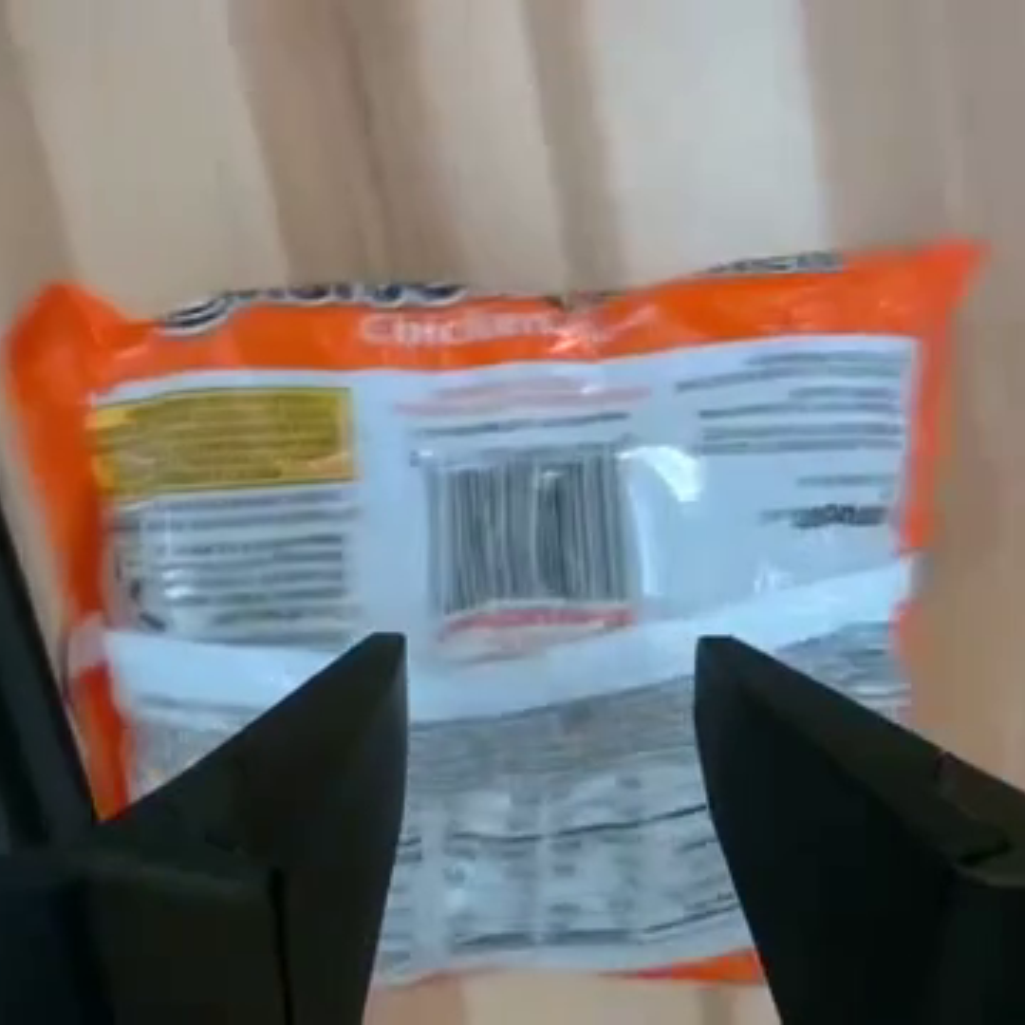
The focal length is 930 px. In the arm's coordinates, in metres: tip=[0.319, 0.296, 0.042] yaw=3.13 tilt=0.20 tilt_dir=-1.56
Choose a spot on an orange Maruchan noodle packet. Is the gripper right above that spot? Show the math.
Orange Maruchan noodle packet: at (525, 542)
Where the gripper would land: (541, 615)
Error right in the picture ≈ -0.002 m
Error up in the picture ≈ 0.011 m
Picture right, in the arm's axes = (cos(yaw), sin(yaw)) = (cos(3.13), sin(3.13)) = (-1.000, 0.012)
Picture up, in the arm's axes = (-sin(yaw), cos(yaw)) = (-0.012, -1.000)
Move = error right × picture right + error up × picture up = -0.002 × (-1.000, 0.012) + 0.011 × (-0.012, -1.000) = (0.002, -0.011) m
Goal = tip + move = (0.319, 0.296) + (0.002, -0.011) = (0.321, 0.285) m
Length of the move = √(0.002² + (-0.011)²) = 0.011 m
Lined up (within 0.02 m)? 0.011 < 0.02, so yes
